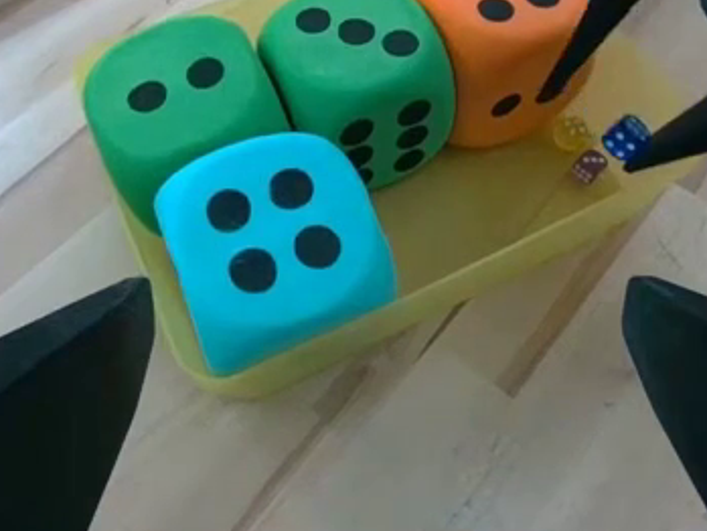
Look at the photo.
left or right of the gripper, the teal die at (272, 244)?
Left.
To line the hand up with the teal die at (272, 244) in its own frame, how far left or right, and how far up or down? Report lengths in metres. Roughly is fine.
Left 0.03 m; down 0.05 m.
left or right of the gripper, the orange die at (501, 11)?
Right.
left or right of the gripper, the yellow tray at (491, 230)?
Right.
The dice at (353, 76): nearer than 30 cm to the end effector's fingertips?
Yes.
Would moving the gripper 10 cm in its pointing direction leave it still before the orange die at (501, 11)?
Yes.
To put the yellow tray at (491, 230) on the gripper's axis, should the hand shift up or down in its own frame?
Down.
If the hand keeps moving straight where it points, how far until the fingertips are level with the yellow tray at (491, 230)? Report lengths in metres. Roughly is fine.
Around 0.22 m.
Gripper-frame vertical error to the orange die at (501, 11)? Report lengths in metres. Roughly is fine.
Up 0.03 m.
